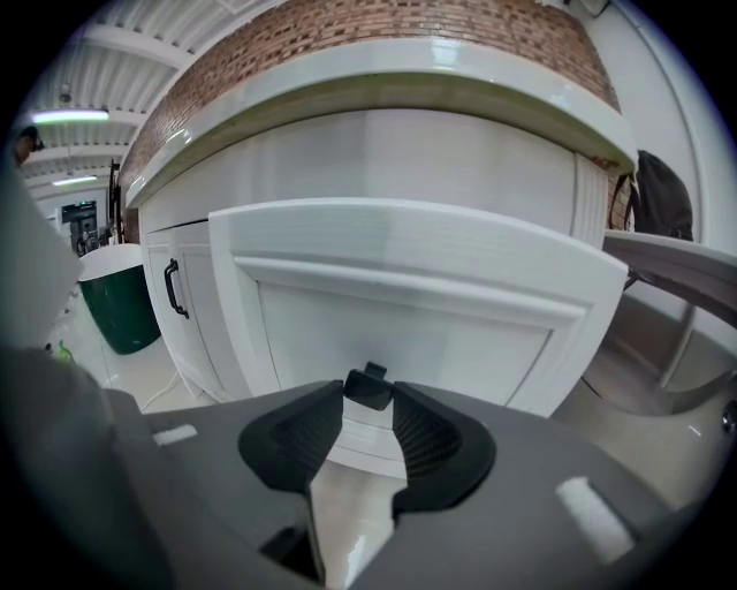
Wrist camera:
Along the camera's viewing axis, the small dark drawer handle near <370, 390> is 0.104 metres out.
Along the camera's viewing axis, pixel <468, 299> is 0.084 metres out.
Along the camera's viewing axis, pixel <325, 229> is 0.089 metres out.
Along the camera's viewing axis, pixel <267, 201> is 0.149 metres out.
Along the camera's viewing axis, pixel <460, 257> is 0.078 metres out.
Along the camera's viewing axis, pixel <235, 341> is 0.131 metres out.
